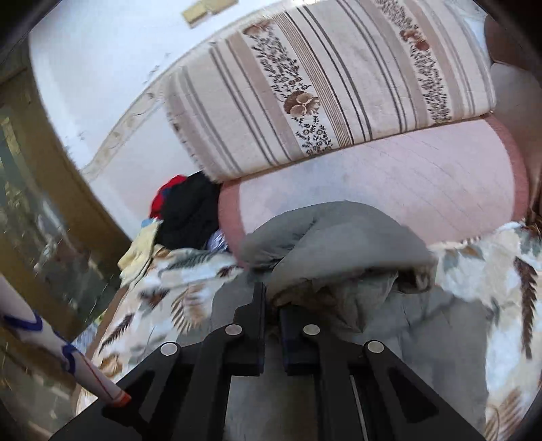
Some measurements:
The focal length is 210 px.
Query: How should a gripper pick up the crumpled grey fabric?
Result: Pinch a raised fold of it and lift slowly, without catching the sheet underneath.
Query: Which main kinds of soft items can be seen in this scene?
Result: Pillows or bolsters, cloths and a patterned sheet
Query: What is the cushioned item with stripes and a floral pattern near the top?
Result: A pillow or bolster
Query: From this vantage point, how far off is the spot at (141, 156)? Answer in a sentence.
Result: As far as I can tell, the spot at (141, 156) is 72.4 cm from the camera.
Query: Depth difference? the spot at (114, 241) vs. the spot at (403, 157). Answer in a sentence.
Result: The extra depth of the spot at (114, 241) over the spot at (403, 157) is 67.3 cm.
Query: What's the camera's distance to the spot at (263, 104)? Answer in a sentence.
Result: Looking through the camera, the spot at (263, 104) is about 33.0 cm away.
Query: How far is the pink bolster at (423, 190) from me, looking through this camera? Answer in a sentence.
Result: The pink bolster at (423, 190) appears at a camera distance of 28.4 cm.
